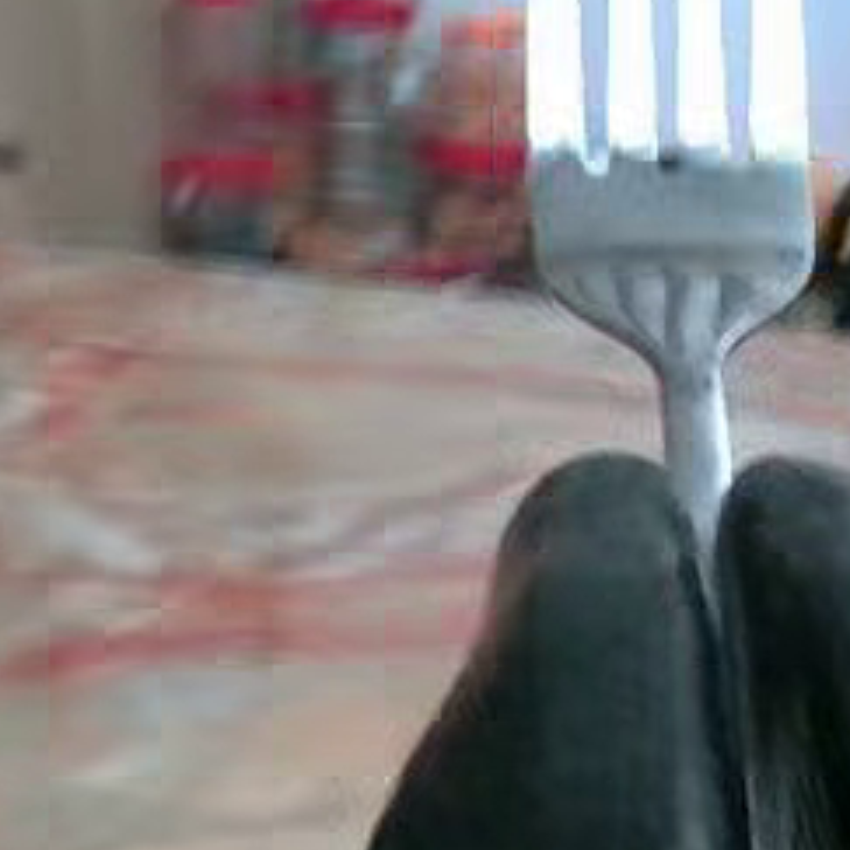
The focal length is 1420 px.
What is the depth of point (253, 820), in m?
0.341
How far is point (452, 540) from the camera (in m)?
0.492
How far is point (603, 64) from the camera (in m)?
0.121
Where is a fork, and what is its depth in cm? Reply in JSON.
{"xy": [680, 243], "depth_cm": 11.7}
